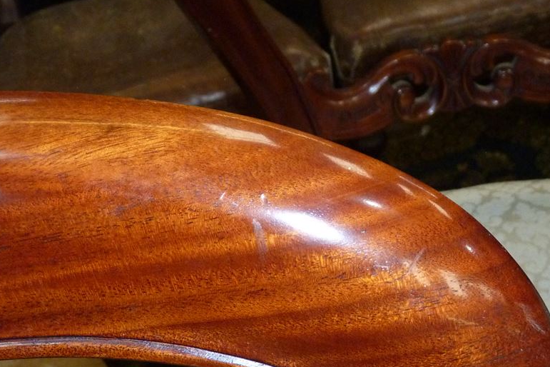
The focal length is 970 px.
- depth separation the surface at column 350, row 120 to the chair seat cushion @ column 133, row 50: 16.5 in
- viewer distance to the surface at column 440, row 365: 15.6 in
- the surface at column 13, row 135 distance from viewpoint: 14.3 in
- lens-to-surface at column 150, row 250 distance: 14.6 in
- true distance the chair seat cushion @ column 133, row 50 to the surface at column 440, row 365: 36.8 in
